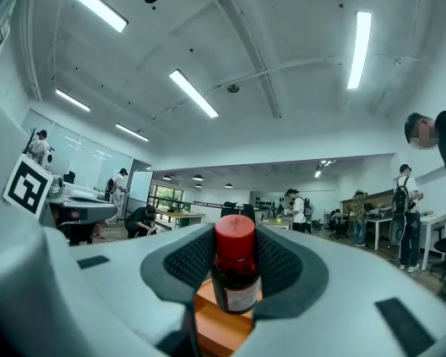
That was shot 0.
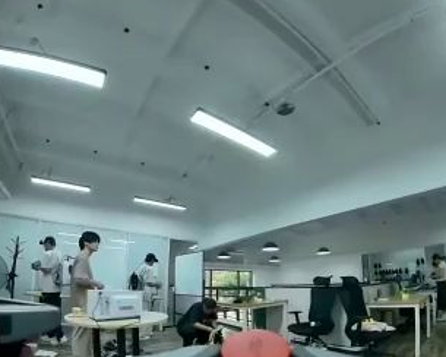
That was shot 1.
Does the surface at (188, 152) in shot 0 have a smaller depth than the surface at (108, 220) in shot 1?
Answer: Yes.
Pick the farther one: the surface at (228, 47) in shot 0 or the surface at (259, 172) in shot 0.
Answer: The surface at (259, 172) in shot 0.
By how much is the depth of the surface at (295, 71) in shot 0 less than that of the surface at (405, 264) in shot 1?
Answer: 2.43 m.
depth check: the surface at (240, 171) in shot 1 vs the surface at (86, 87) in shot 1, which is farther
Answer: The surface at (240, 171) in shot 1.
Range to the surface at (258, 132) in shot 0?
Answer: 3.14 m.
